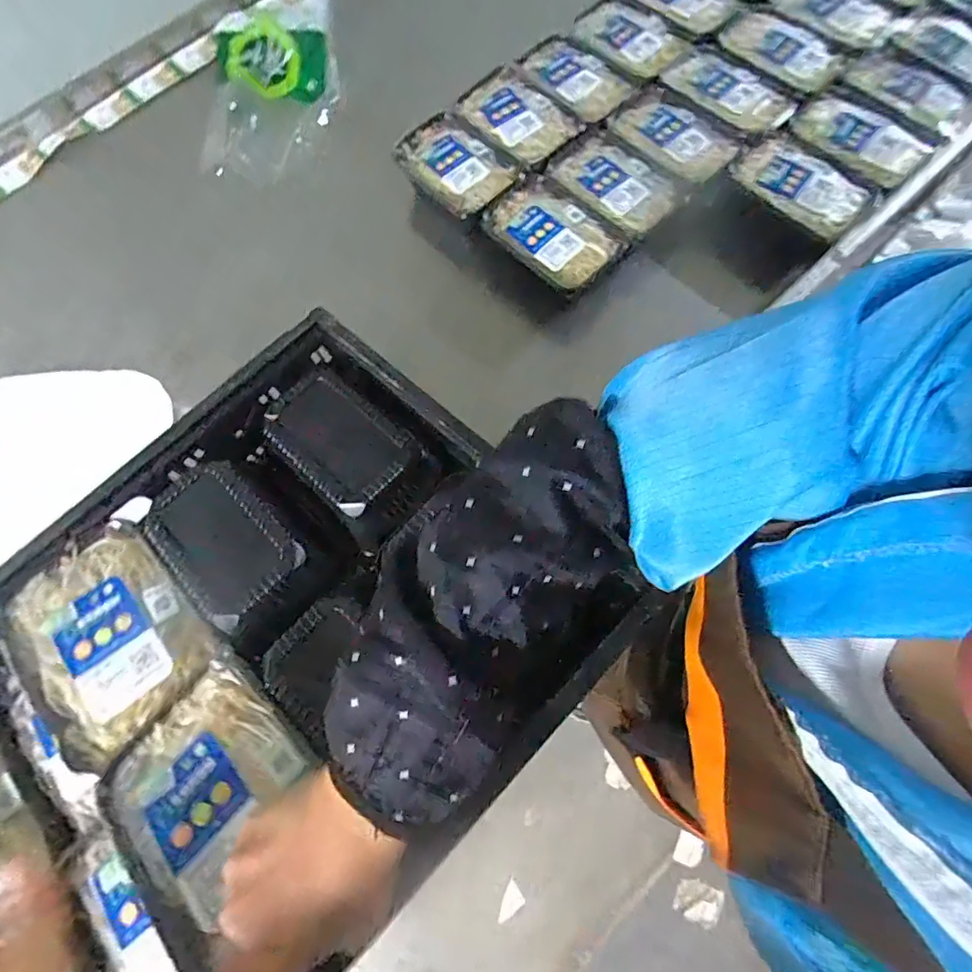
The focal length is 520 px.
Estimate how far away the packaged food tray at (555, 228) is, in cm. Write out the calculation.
Edge pixels: (502, 196), (601, 273)
Physical span ≈ 17.3 cm
Apparent span = √((601 - 502)² + (273 - 196)²) = 125 px
Depth = focal length · physical span / apparent span = 520 · 17.3 / 125 = 72.0 cm
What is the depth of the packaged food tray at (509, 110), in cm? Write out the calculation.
Edge pixels: (475, 85), (556, 151)
Physical span ≈ 15.4 cm
Apparent span = √((556 - 475)² + (151 - 85)²) = 104 px
Depth = focal length · physical span / apparent span = 520 · 15.4 / 104 = 77.0 cm
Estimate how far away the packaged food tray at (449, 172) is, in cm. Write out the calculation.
Edge pixels: (407, 133), (494, 199)
Physical span ≈ 15.9 cm
Apparent span = √((494 - 407)² + (199 - 133)²) = 109 px
Depth = focal length · physical span / apparent span = 520 · 15.9 / 109 = 75.9 cm
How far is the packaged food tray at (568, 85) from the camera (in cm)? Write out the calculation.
Edge pixels: (533, 47), (616, 109)
Physical span ≈ 15.3 cm
Apparent span = √((616 - 533)² + (109 - 47)²) = 104 px
Depth = focal length · physical span / apparent span = 520 · 15.3 / 104 = 76.5 cm
